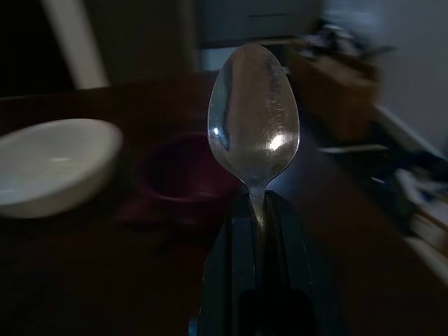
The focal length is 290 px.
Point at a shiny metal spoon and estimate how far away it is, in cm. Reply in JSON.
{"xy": [253, 108], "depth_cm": 12.2}
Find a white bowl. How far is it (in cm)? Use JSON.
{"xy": [57, 162], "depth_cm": 36.2}
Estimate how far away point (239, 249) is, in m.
0.08
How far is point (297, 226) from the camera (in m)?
0.08
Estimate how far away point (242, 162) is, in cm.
12.0
